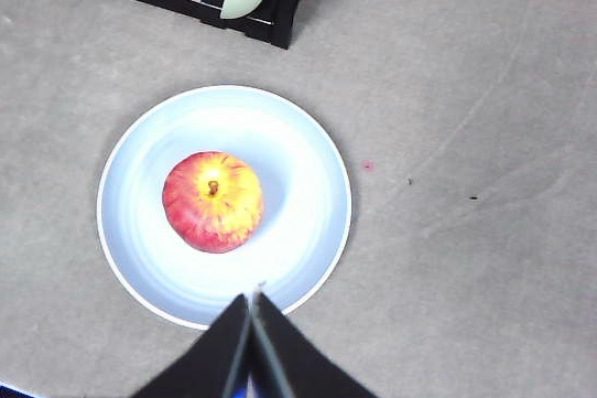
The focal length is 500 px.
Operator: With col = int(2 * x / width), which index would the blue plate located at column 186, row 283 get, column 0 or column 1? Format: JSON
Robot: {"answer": "column 0"}
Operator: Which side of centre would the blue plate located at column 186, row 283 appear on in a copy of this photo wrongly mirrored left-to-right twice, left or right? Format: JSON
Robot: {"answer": "left"}
